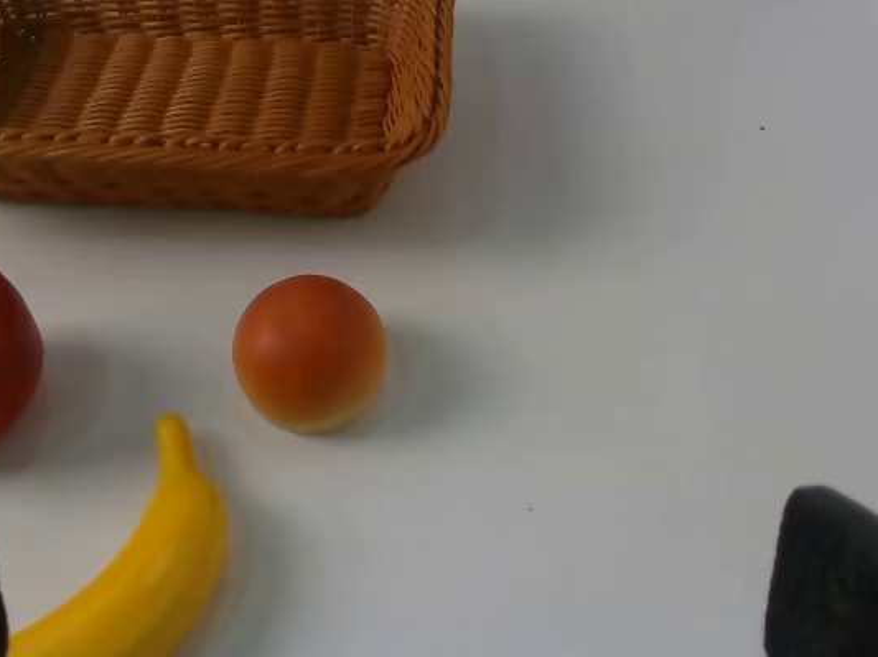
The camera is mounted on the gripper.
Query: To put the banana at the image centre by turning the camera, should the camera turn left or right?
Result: left
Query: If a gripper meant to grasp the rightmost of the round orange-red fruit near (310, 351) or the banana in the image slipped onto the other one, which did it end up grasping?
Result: the banana
